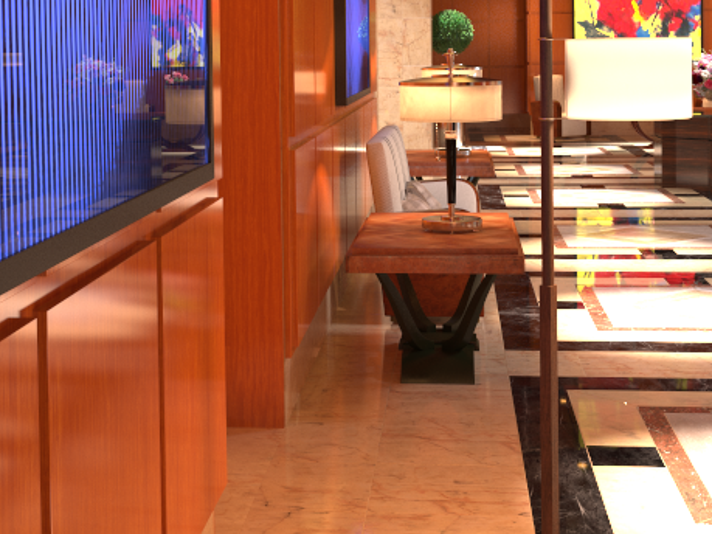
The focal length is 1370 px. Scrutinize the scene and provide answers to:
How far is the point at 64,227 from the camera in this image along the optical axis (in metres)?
1.93

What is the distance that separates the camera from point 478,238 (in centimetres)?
592

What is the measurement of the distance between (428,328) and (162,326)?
3.72 meters

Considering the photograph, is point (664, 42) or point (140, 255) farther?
point (664, 42)

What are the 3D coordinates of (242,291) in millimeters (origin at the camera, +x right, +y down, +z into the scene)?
(-427, 88, 5205)

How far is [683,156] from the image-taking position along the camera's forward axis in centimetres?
1365

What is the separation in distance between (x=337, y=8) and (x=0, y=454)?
5.24m

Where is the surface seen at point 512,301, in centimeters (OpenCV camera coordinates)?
(87, 19, 778)

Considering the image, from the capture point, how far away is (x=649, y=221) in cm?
1122

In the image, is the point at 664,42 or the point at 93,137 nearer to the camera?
the point at 93,137

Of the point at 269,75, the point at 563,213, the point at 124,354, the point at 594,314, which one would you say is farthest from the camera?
the point at 563,213

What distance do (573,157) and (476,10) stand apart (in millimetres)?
7005

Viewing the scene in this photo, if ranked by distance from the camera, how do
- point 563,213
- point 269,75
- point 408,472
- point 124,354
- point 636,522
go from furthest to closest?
point 563,213
point 269,75
point 408,472
point 636,522
point 124,354

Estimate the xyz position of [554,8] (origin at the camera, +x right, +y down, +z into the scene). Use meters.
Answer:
(3.14, -4.07, 21.58)

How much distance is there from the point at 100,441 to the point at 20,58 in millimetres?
850

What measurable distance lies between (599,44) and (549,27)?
0.15 metres

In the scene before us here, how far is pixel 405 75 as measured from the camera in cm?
1724

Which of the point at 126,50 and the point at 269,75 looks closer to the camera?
the point at 126,50

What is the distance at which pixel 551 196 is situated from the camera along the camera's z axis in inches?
133

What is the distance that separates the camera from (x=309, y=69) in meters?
5.68

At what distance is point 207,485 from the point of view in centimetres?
338

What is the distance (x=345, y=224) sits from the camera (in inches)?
297

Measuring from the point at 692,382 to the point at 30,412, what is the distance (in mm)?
4408
